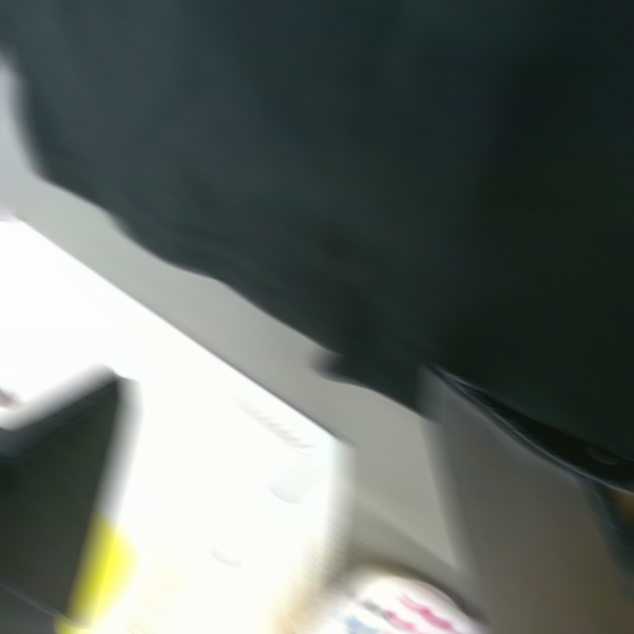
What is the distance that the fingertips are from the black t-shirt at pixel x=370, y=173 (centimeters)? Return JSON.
{"estimate_cm": 7}
